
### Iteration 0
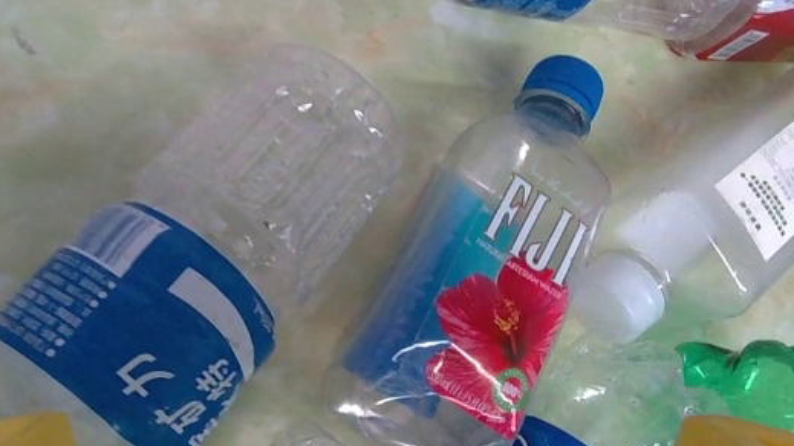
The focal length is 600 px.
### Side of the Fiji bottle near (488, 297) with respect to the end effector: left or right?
right


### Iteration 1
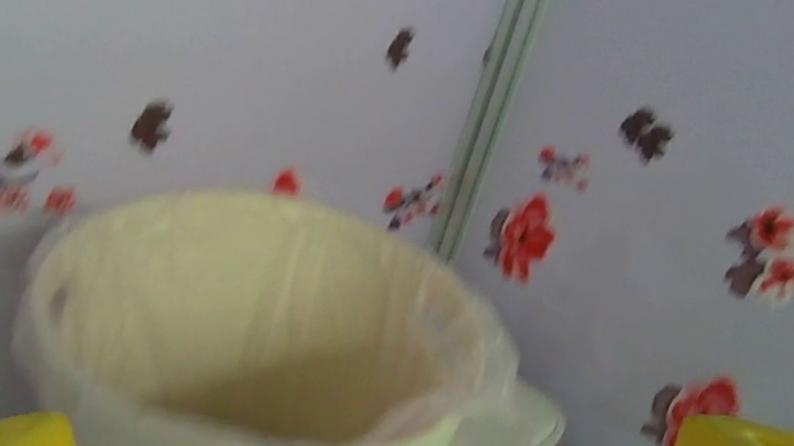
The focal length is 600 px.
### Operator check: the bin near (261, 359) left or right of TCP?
left

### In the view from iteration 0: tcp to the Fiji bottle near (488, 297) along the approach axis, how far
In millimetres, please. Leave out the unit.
79

